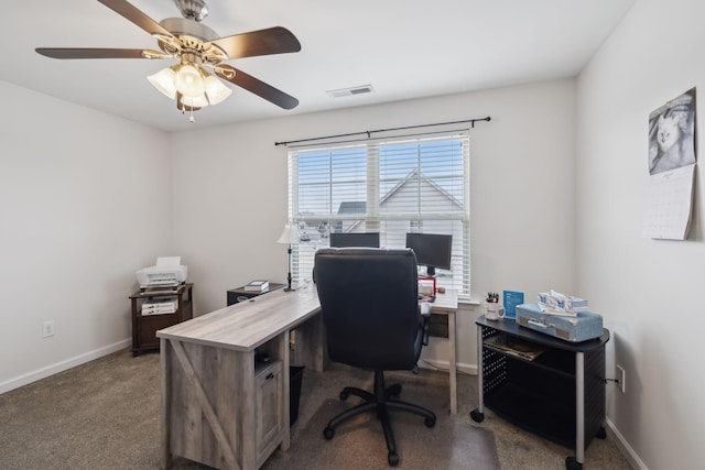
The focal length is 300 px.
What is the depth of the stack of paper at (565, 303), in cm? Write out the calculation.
Opposite edges: (538, 294), (587, 308)
True span ≈ 29.5 cm
Span in pixels = √((587 - 538)² + (308 - 294)²) = 51 px
Distance from the camera = focal length × true span / span in pixels = 300 × 29.5 / 51 = 173.5 cm
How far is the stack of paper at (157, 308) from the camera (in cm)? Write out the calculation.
Opposite edges: (141, 309), (177, 306)
True span ≈ 38.1 cm
Span in pixels = √((177 - 141)² + (309 - 306)²) = 36 px
Distance from the camera = focal length × true span / span in pixels = 300 × 38.1 / 36 = 317.5 cm
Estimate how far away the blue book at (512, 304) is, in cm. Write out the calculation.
Opposite edges: (513, 290), (513, 318)
True span ≈ 20.0 cm
Span in pixels = 318 - 290 = 28 px
Distance from the camera = focal length × true span / span in pixels = 300 × 20.0 / 28 = 214.3 cm
